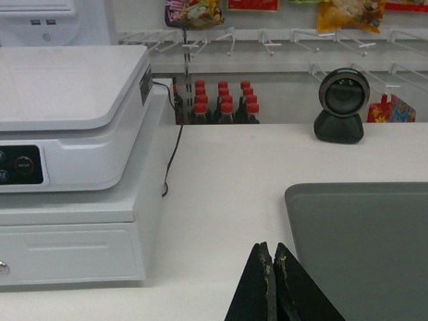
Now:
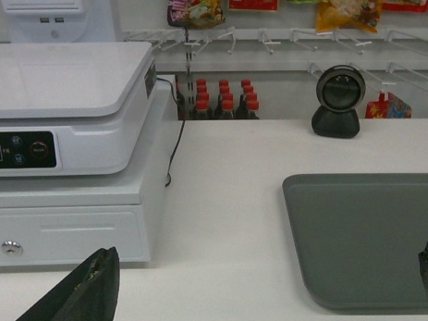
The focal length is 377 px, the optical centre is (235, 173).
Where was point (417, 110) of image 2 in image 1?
[420, 112]
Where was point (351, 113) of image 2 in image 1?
[355, 117]
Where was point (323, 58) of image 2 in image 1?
[324, 59]
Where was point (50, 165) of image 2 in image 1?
[36, 181]
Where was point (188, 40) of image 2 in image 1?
[186, 41]
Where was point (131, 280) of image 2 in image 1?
[125, 300]
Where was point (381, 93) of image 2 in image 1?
[383, 95]
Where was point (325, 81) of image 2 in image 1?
[328, 85]
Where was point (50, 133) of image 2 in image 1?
[36, 147]
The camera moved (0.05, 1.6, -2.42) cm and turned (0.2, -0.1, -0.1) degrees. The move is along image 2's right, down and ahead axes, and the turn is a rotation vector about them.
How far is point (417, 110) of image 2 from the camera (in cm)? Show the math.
In image 1: (420, 112)
Lens distortion: small
Without the rotation = (420, 112) rotated by (-0.2, 0.1, 0.1) degrees = (421, 114)
Parallax in x = 421 - 417 = 4 px, too small to triangulate
Estimated depth ~ 129.4 cm
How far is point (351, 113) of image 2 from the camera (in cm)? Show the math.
In image 1: (355, 117)
Lens distortion: small
Without the rotation = (355, 117) rotated by (-0.2, 0.1, 0.1) degrees = (356, 119)
Parallax in y = 119 - 113 = 6 px, too small to triangulate
Estimated depth ~ 73.3 cm
